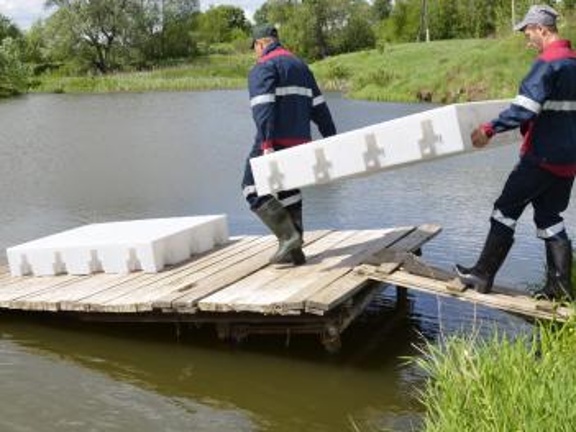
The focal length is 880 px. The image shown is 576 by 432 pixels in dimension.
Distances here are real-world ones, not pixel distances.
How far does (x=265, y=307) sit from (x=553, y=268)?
2.31 meters

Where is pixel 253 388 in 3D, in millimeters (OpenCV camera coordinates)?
(-279, 1385, 7135)

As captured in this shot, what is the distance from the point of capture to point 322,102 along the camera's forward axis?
8.19m

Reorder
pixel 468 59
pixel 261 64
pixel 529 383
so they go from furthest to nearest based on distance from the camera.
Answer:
1. pixel 468 59
2. pixel 261 64
3. pixel 529 383

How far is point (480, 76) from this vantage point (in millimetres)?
40035

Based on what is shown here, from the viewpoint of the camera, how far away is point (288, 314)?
24.3 ft

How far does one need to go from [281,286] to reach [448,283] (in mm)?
1446

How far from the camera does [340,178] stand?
7326 millimetres

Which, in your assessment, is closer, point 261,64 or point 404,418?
point 404,418

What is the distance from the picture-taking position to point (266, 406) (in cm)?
677

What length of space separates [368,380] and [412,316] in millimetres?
1801

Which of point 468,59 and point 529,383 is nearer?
point 529,383

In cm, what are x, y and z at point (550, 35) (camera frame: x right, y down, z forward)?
(196, -135, 657)

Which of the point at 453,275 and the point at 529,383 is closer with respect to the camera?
the point at 529,383

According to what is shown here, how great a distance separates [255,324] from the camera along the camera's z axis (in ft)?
25.8

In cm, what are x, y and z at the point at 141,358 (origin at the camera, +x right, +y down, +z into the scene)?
(-131, 127, 787)

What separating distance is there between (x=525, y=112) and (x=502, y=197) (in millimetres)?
814

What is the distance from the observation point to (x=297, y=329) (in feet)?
25.2

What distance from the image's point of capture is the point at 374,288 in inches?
329

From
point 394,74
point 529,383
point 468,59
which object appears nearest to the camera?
point 529,383

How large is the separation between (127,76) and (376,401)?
233 ft

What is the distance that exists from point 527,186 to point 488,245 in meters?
0.58

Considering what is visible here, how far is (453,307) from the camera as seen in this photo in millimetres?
9059
